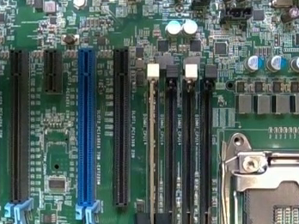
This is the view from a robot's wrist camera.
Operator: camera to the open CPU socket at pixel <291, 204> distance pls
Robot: Estimated at 20.2 cm.
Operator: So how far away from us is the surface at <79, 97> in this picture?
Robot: About 19.7 cm.
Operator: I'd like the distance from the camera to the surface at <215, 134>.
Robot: Depth: 20.3 cm.
